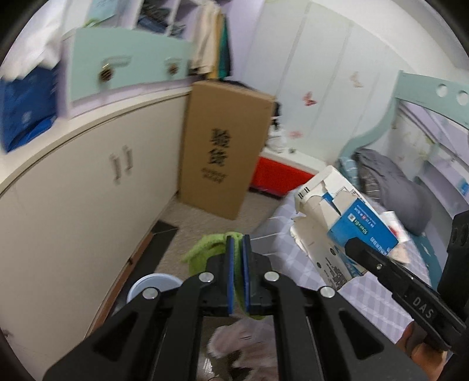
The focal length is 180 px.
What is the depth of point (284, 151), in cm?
145.0
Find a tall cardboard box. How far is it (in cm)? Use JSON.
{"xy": [228, 118], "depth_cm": 84.9}
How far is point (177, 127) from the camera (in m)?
0.877
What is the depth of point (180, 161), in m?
1.103
